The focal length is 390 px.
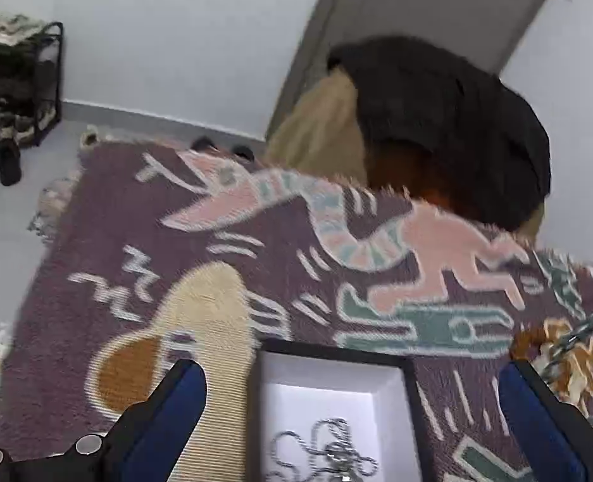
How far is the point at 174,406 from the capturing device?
3.82 inches

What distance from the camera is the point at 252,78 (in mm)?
1546

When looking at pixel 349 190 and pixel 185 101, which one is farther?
pixel 185 101

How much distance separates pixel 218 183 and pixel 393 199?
198mm

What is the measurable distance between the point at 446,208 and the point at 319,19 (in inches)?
40.96

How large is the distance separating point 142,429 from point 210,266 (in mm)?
249

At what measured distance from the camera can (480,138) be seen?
631mm

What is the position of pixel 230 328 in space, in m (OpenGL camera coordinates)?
(-0.051, -0.066, -0.290)

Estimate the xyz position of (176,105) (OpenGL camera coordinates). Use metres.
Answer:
(-0.548, 0.599, -1.612)

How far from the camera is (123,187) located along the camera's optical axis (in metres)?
0.346

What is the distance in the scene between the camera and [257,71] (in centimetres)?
152.4

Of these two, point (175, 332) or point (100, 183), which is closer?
point (175, 332)

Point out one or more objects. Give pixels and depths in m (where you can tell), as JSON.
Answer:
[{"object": "black box", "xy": [335, 356], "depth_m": 0.240}, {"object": "bracelet", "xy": [578, 334]}, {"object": "silver chain necklace", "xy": [324, 465]}]

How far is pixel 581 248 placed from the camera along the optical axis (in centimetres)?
98.6

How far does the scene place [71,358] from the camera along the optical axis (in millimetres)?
225

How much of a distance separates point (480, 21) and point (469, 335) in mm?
1545

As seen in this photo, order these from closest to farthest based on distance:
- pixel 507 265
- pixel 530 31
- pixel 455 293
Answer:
pixel 455 293
pixel 507 265
pixel 530 31

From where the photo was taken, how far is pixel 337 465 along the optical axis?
231 millimetres
